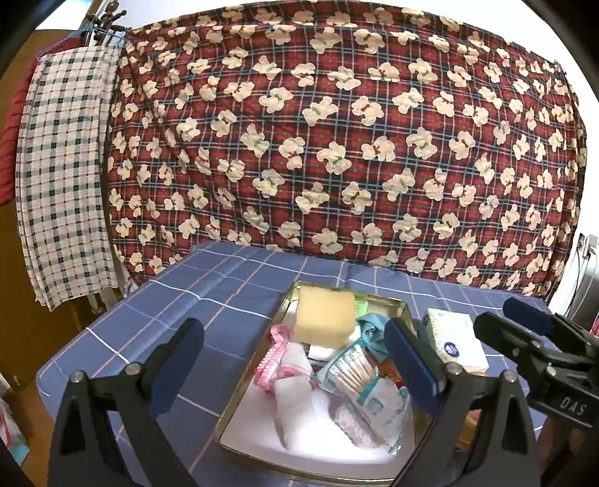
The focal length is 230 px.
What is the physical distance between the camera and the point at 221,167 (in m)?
0.518

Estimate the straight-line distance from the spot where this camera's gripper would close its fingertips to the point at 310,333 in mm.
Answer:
105

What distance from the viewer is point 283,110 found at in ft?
1.436

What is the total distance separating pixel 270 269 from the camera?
0.509 metres

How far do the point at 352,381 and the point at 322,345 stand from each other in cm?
5.4

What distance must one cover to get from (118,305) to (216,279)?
20.6cm

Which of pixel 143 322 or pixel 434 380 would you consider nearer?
pixel 434 380

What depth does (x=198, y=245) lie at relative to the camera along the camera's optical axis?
0.641 metres

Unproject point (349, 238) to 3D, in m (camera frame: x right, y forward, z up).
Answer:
(0.137, 0.538, 0.043)

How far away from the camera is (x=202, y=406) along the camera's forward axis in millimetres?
198

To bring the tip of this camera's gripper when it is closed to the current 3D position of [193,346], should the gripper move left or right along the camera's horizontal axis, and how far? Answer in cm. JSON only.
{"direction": "left", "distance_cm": 4.6}

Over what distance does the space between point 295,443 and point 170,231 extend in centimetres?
69.5

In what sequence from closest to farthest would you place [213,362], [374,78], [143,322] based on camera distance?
[213,362] < [143,322] < [374,78]

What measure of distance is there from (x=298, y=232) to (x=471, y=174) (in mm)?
466

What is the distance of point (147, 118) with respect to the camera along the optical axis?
534 mm

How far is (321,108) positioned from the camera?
42.1 cm

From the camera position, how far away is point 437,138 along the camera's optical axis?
1.261 ft

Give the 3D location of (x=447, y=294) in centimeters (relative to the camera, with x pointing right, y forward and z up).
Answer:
(37.8, 46.3, -9.4)

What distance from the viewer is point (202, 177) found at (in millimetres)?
558

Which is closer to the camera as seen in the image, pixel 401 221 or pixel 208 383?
pixel 208 383

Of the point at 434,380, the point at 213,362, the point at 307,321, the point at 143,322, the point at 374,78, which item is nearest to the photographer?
the point at 434,380

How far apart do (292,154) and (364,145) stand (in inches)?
6.32

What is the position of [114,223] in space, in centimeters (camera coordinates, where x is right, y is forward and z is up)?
(-65.6, 64.9, 12.1)

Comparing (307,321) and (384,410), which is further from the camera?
(307,321)

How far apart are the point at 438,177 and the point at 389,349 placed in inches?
19.16

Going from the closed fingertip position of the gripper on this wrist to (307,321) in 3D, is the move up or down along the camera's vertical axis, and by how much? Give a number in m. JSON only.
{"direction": "down", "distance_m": 0.030}

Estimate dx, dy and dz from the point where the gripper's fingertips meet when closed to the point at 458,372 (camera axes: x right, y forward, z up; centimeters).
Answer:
(6.1, -7.1, -0.8)
